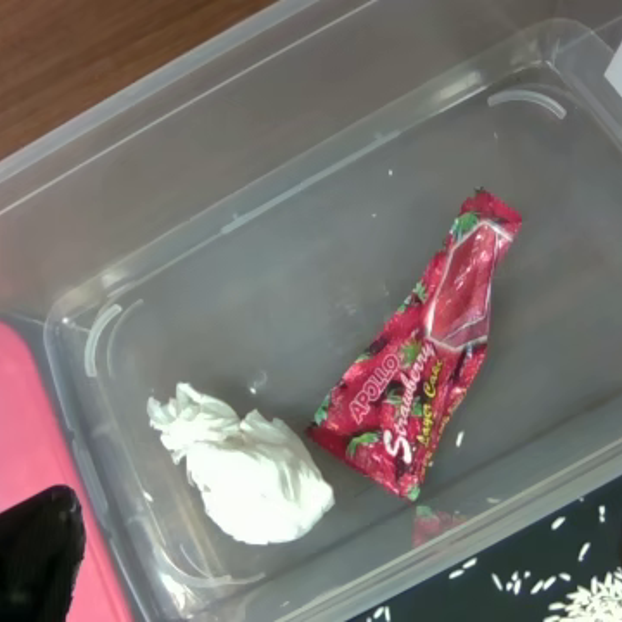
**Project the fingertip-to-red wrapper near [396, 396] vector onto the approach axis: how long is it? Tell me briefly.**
About 13.4 cm, forward only.

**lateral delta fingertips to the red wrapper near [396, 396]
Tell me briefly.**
Roughly 1.9 cm right for the red wrapper near [396, 396].

